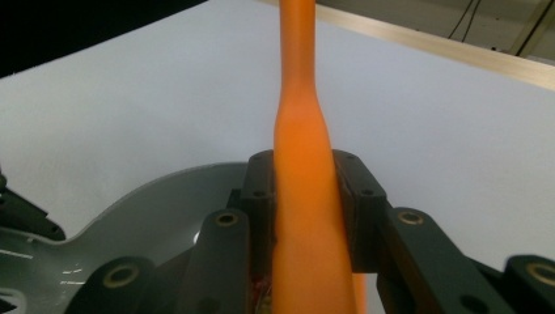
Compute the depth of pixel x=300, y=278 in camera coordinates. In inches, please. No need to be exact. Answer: About 3 in from the camera.
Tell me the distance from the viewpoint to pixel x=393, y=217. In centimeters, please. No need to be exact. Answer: 7 cm from the camera.
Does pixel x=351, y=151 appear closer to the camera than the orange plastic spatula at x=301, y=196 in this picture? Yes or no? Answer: no
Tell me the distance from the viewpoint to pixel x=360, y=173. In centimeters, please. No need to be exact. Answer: I'd say 9 cm.
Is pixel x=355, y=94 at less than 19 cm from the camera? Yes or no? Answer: no
